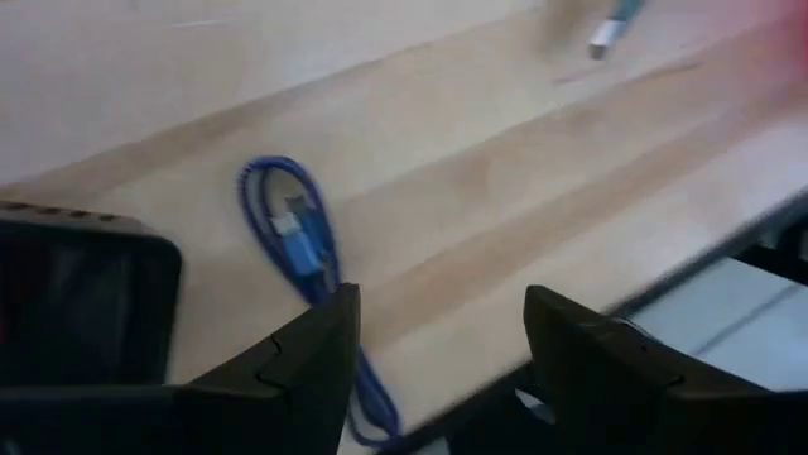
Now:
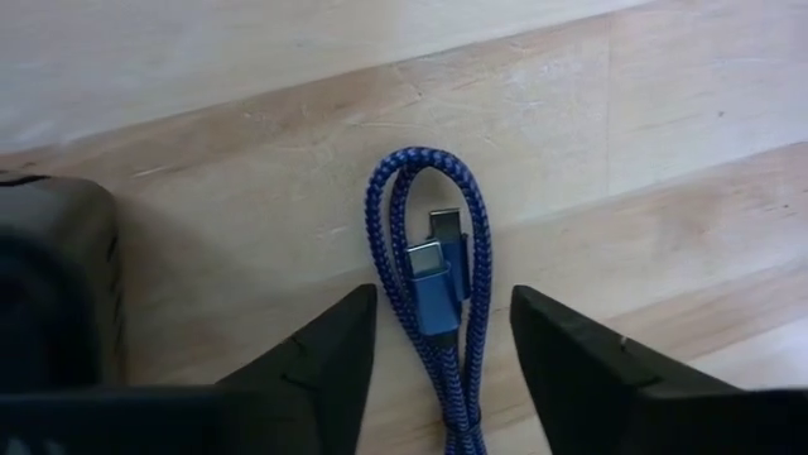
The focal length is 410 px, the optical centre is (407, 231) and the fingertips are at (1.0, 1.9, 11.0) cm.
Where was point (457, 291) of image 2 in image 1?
[316, 245]
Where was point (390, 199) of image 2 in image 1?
[258, 192]
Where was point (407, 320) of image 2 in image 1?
[284, 267]
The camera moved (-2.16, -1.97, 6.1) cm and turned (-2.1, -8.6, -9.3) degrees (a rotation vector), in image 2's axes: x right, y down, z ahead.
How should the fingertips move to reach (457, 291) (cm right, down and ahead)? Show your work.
Match in image 1: (316, 245)
Lens distortion: small
Without the rotation = (316, 245) rotated by (2.1, 8.6, 9.3) degrees = (379, 220)
Shift in x = 379 − 457 = -78 px
Pixels from centre = 379 − 407 = -28 px
Depth = (focal length × move right − pixels from centre × move ahead) / shift = (410 × (-2.16) − (-28) × 6.1) / (-78) = (-885.6 − (-170.8)) / (-78) = -714.8 / (-78) = 9.2 cm
Right of the camera = (x − centre x) × depth / focal length = (457 − 407) × 9.2 / 410 = 1.1 cm
Down from the camera = (y − centre y) × depth / focal length = (291 − 231) × 9.2 / 410 = 1.3 cm
From the fingertips = (right, down, depth) − fingertips = (1.1, 1.3, 9.2) − (1.0, 1.9, 11.0) = (0.1, -0.6, -1.8) cm
Would closing now pinch that exact spot? maybe
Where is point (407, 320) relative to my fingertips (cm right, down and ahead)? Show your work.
Match in image 1: (284, 267)
Lens distortion: small
Without the rotation = (284, 267) rotated by (2.1, 8.6, 9.3) degrees = (346, 236)
Shift in y = 236 − 320 = -84 px
Pixels from centre = 236 − 231 = 5 px
Depth = (focal length × move down − pixels from centre × move ahead) / shift = (410 × (-1.97) − 5 × 6.1) / (-84) = (-807.7 − 30.5) / (-84) = -838.2 / (-84) = 10.0 cm
Right of the camera = (x − centre x) × depth / focal length = (407 − 407) × 10.0 / 410 = 0.0 cm
Down from the camera = (y − centre y) × depth / focal length = (320 − 231) × 10.0 / 410 = 2.2 cm
From the fingertips = (right, down, depth) − fingertips = (0.0, 2.2, 10.0) − (1.0, 1.9, 11.0) = (-1.0, 0.3, -1.0) cm
Would closing now pinch that exact spot? yes
